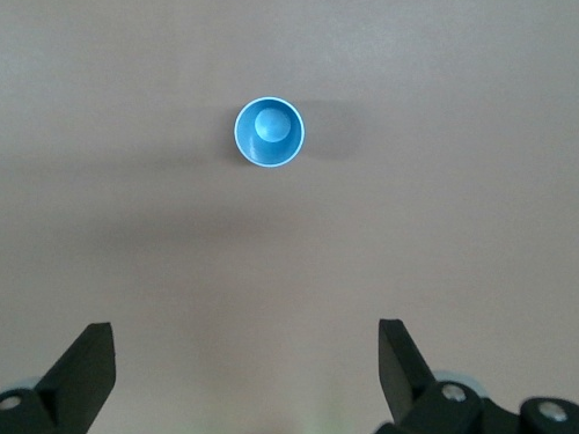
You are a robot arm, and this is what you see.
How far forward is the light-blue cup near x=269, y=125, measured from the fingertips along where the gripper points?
Looks like 43.7 centimetres.

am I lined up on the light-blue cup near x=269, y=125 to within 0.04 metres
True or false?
false

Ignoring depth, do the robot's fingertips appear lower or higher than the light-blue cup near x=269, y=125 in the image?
In the image, the robot's fingertips appear lower than the light-blue cup near x=269, y=125.

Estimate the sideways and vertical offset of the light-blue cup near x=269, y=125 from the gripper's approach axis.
Go 0.6 centimetres right and 6.2 centimetres up.

